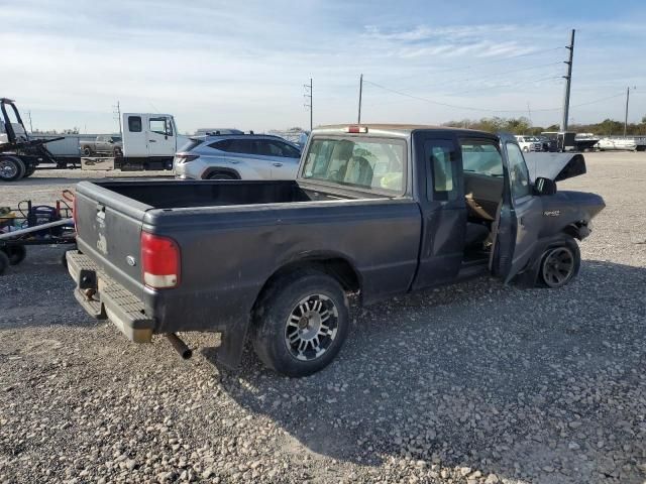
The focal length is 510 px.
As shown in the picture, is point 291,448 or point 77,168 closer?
point 291,448

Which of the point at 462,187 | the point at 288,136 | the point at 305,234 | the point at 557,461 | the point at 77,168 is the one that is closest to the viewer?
the point at 557,461

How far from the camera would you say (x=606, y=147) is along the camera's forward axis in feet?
172

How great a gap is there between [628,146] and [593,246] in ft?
167

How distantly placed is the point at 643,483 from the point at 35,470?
324 cm

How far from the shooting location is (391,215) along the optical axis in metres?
3.95

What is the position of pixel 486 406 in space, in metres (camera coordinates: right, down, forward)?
(1.09, 1.10, 3.41)

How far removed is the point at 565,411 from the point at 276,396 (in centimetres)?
193

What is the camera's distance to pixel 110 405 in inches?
131

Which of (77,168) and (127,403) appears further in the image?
(77,168)

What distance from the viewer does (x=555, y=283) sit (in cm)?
583

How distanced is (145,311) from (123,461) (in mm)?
833

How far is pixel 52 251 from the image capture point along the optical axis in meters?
7.18

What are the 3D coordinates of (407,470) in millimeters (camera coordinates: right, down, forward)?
(463, 1257, 2809)

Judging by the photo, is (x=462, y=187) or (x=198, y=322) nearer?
(x=198, y=322)

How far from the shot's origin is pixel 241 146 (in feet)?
43.0

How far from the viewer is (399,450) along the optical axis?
297 cm

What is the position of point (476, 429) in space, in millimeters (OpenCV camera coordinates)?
(955, 1162, 3172)

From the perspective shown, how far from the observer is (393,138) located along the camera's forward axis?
173 inches

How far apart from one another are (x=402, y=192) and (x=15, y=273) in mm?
4752

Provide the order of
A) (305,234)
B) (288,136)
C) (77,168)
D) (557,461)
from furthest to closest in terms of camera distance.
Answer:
(288,136)
(77,168)
(305,234)
(557,461)

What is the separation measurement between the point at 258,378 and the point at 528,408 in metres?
1.86

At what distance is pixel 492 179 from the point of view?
566cm
